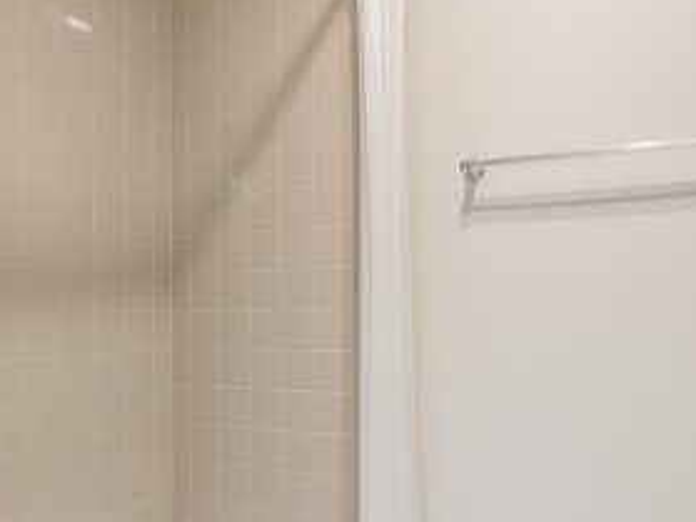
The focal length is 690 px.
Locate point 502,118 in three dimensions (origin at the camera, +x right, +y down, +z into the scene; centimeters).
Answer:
(37, -34, 168)

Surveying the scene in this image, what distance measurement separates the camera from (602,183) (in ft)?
5.12

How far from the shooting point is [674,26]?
4.95 ft

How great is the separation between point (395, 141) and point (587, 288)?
0.56 m

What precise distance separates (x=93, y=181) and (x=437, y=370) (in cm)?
105

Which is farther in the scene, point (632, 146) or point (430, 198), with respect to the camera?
point (430, 198)

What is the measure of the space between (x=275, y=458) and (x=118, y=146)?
98 centimetres

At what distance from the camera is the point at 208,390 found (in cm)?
206

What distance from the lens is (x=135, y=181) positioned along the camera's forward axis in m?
2.04

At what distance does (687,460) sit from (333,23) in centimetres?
139

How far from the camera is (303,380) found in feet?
6.26

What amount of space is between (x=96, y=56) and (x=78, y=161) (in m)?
0.30

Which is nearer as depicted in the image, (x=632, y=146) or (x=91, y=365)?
(x=632, y=146)

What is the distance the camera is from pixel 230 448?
2.01 meters

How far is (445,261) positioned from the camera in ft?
5.68

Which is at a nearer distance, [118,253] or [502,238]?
[502,238]

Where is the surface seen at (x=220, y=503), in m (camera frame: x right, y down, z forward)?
(-0.37, 0.72, 2.02)

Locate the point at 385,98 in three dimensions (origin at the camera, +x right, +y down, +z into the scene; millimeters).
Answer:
(91, -375, 1653)

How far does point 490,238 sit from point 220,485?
1.07 m

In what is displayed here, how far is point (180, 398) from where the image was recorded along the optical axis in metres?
2.11

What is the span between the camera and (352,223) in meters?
1.86
